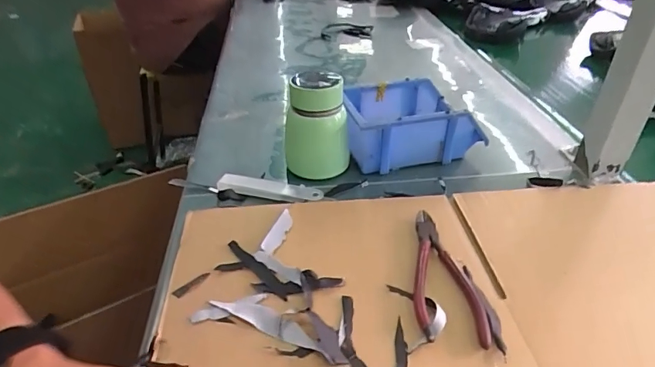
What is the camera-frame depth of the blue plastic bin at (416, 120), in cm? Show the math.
Edges: (350, 153), (486, 135)
True span parallel to the image plane ≈ 18.7 cm
Span in the image = √((486 − 350)² + (153 − 135)²) = 137 px
Focal length ≈ 440 px
Distance = focal length × true span / span in the image = 440 × 18.7 / 137 = 60.1 cm
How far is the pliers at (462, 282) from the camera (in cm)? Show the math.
Edges: (419, 211), (488, 349)
True span parallel to the image plane ≈ 14.1 cm
Span in the image = √((488 − 419)² + (349 − 211)²) = 154 px
Distance = focal length × true span / span in the image = 440 × 14.1 / 154 = 40.3 cm
